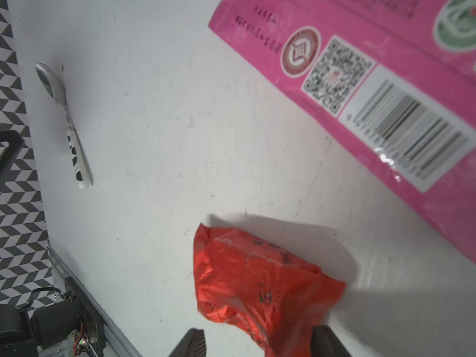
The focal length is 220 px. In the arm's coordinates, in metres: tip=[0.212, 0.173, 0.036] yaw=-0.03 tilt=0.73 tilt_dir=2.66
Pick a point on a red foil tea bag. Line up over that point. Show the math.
Red foil tea bag: pixel (253, 282)
Where the gripper would land: (248, 328)
Error right in the picture ≈ -0.002 m
Error up in the picture ≈ 0.018 m
Picture right, in the arm's axes = (cos(yaw), sin(yaw)) = (cos(-0.03), sin(-0.03)) = (1.000, -0.030)
Picture up, in the arm's axes = (-sin(yaw), cos(yaw)) = (0.030, 1.000)
Move = error right × picture right + error up × picture up = -0.002 × (1.000, -0.030) + 0.018 × (0.030, 1.000) = (-0.001, 0.018) m
Goal = tip + move = (0.212, 0.173) + (-0.001, 0.018) = (0.211, 0.191) m
Length of the move = √((-0.001)² + 0.018²) = 0.018 m
Lined up before moving (within 0.02 m)? 0.018 < 0.02, so yes
